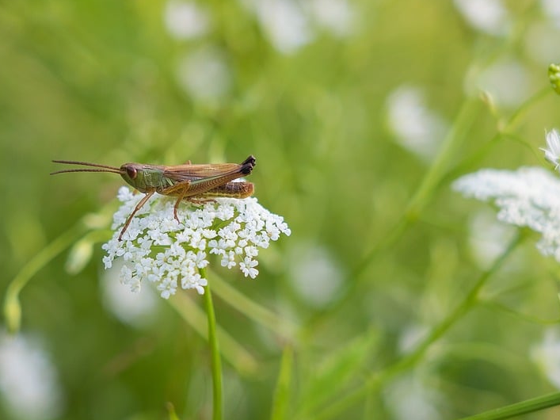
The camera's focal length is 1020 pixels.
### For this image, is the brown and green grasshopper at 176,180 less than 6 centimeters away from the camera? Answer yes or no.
No

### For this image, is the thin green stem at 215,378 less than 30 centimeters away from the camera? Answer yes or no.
Yes

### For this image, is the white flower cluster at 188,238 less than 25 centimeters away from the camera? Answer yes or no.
Yes

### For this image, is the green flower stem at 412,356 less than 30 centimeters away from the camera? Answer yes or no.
Yes

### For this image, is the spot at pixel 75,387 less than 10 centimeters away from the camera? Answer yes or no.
No

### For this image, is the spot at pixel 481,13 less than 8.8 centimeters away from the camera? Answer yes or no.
No

